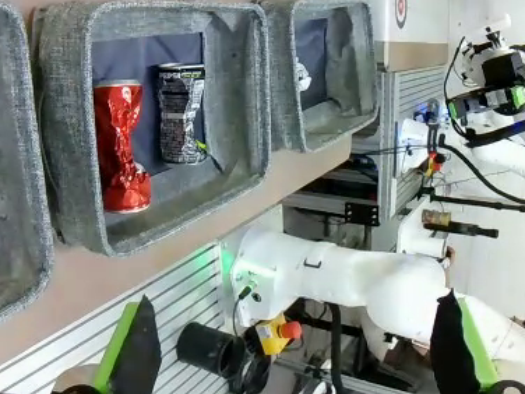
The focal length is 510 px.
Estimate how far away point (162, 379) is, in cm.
85.9
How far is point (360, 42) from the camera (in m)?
0.883
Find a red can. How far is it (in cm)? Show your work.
Pixel: (117, 99)
Endpoints: (116, 82), (128, 211)
Size in pixels = sqrt((128 - 116)^2 + (211 - 82)^2) = 130 px
Real size ≈ 12.2 cm
Depth = focal length * real size / size in pixels = 510 * 12.2 / 130 = 47.9 cm
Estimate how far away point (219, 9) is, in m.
0.531
